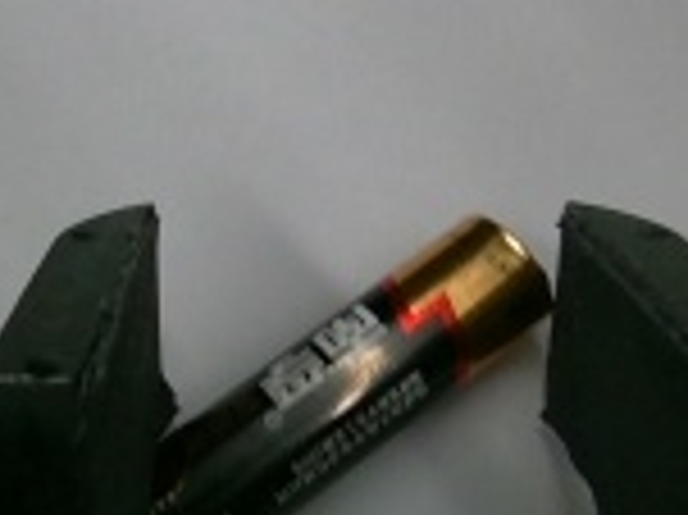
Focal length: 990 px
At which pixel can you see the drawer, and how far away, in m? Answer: The camera can't see the drawer from here.
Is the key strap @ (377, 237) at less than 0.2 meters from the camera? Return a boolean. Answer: There isn't a key strap in this view.
